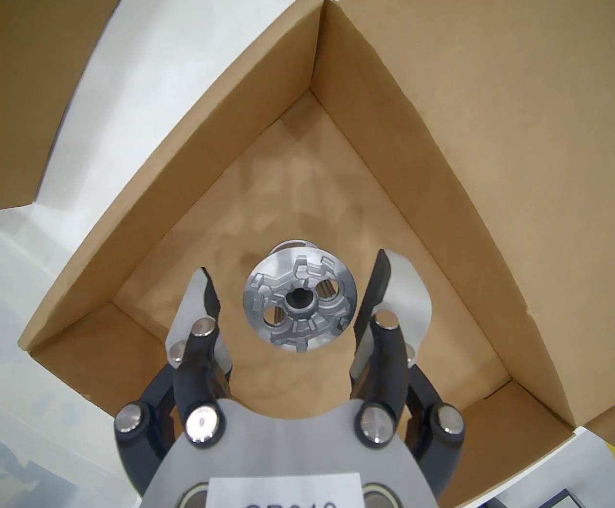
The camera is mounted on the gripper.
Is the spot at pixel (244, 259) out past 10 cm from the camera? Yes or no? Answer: Yes
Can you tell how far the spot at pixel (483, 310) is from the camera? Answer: 16.9 cm.
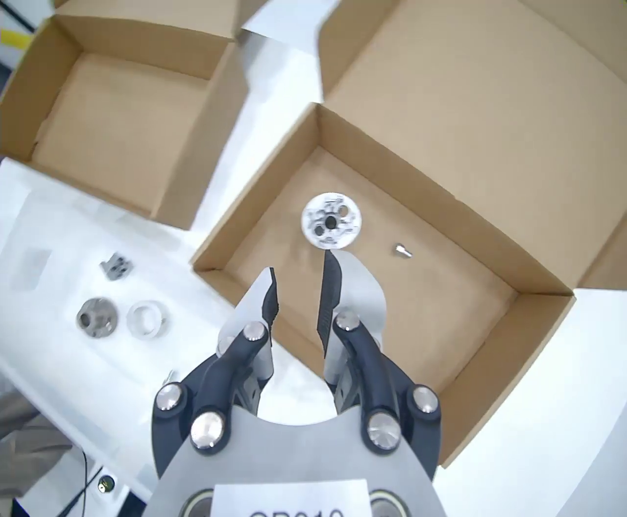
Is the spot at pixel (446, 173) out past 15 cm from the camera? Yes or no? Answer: Yes
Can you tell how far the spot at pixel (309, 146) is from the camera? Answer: 28.2 cm.
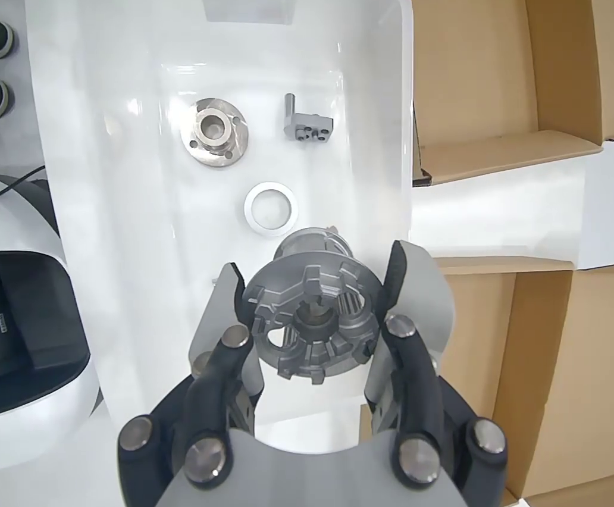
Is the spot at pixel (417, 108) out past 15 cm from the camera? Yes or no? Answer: Yes
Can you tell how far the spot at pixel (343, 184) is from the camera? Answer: 28.8 cm.
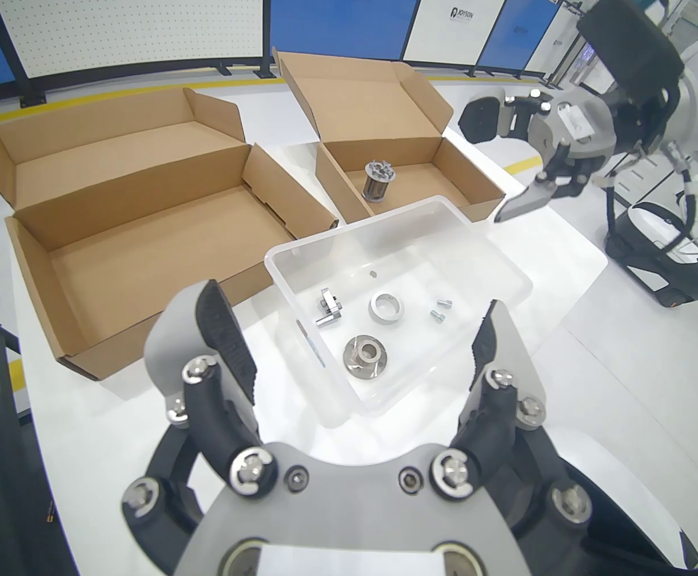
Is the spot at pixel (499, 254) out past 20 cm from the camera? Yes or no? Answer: Yes
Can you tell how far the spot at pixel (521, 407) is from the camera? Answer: 8.3 cm.
